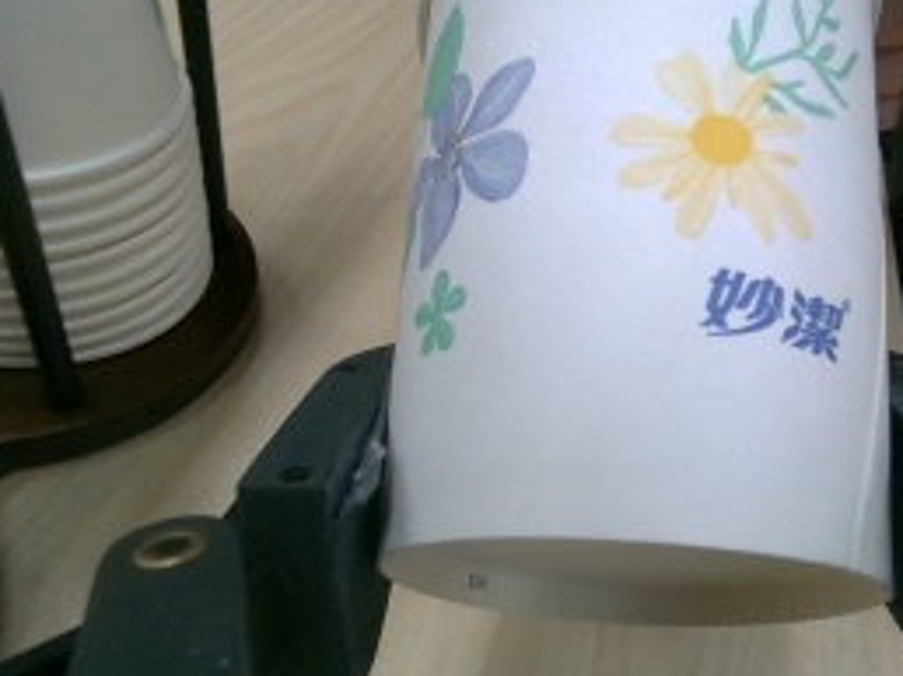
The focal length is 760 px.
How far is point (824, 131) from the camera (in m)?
0.069
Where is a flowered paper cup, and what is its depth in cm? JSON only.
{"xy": [631, 260], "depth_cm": 6.2}
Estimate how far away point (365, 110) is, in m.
0.306
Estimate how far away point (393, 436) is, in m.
0.074
